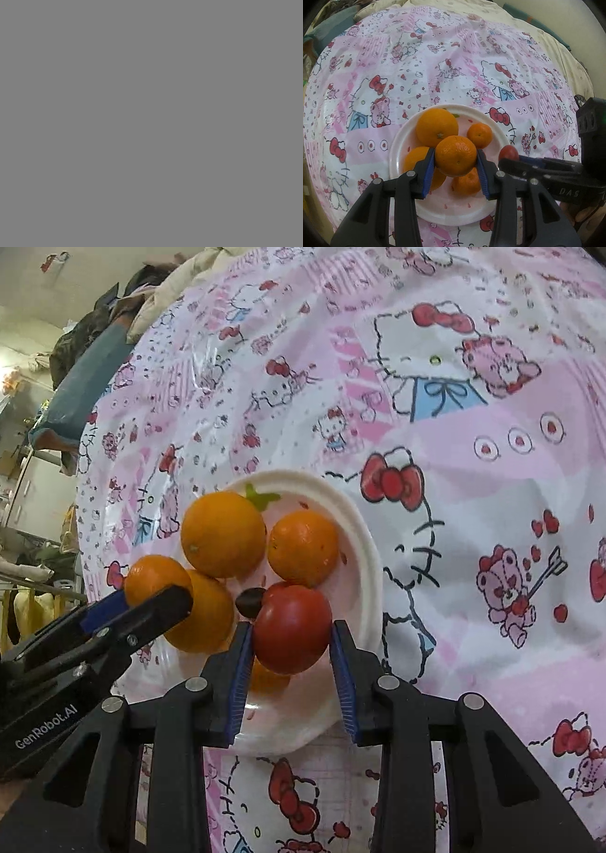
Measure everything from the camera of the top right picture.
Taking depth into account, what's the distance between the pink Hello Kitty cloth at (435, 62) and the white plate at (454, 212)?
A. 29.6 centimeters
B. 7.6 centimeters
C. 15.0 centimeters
A
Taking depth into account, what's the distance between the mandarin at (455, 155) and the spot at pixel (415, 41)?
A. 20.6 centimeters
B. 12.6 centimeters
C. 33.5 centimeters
C
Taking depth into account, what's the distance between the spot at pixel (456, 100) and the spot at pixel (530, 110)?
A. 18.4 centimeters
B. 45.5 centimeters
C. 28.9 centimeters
A
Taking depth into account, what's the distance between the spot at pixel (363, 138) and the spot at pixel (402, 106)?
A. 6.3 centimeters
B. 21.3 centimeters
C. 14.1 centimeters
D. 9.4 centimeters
D
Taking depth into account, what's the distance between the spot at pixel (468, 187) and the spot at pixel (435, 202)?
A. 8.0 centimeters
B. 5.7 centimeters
B
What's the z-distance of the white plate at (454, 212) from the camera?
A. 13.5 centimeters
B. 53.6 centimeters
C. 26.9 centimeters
A
